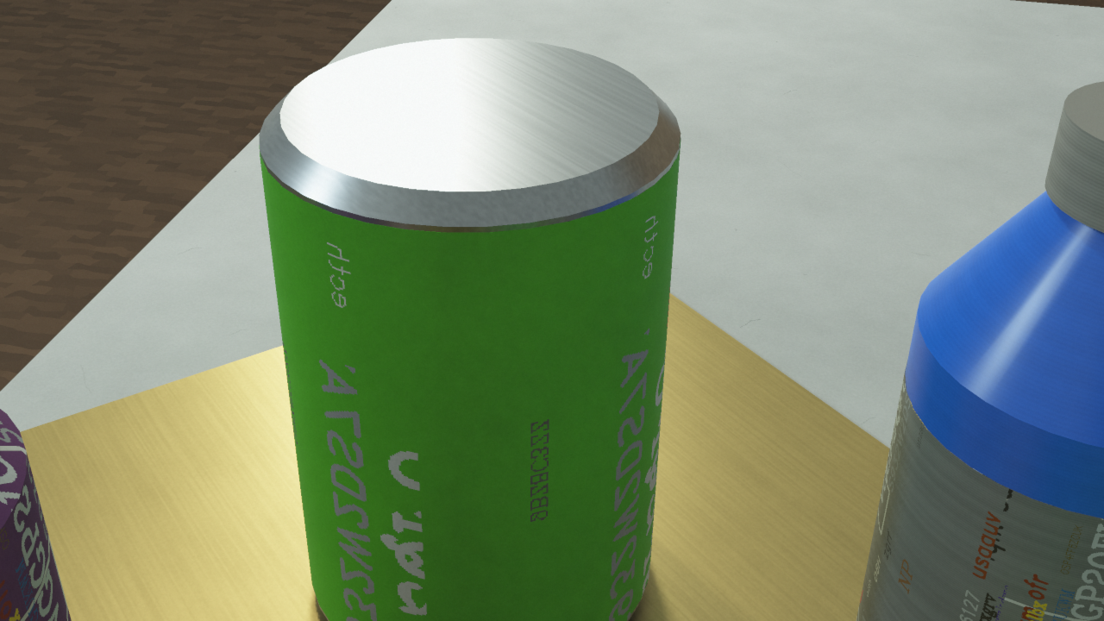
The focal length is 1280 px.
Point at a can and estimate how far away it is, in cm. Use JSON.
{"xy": [474, 327], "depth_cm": 20.6}
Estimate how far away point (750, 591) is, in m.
0.279
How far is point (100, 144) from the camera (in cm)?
217.4
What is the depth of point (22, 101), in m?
2.323
